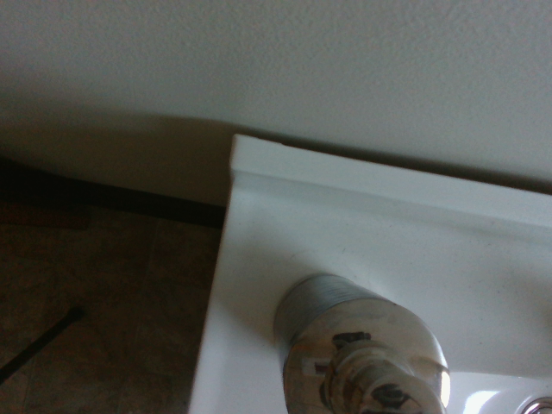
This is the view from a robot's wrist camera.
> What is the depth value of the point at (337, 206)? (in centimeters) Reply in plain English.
I'd estimate 29.2 cm.
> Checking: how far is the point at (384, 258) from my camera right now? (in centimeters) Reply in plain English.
Its depth is about 30.4 cm.
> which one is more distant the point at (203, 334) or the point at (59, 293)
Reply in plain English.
My answer is the point at (59, 293).
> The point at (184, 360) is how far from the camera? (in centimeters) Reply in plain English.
111.9 cm from the camera.
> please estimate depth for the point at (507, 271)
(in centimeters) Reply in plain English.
Depth: 30.9 cm.
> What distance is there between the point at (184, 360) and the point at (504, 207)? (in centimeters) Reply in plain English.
My estimate is 98.5 cm.
